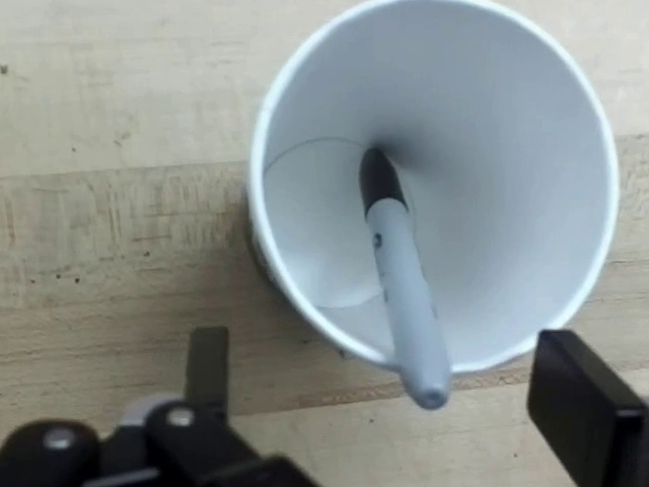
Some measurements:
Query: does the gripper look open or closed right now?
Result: it looks open, with its fingers spread well apart.
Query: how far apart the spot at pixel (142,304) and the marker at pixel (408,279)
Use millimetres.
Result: 116 mm
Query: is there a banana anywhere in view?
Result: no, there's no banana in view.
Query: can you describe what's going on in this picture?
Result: a white cup sits on a light wooden surface, seen from above, with a grey marker with a dark cap end leaning inside it. black gripper parts show at the lower left and lower right of the view.
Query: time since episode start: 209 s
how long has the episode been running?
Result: 209 seconds
